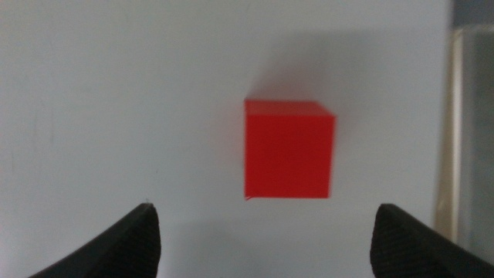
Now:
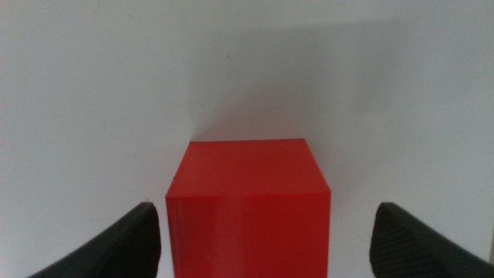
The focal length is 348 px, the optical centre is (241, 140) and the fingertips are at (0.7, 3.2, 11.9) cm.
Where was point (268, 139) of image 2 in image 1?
[294, 99]
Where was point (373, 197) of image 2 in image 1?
[361, 138]
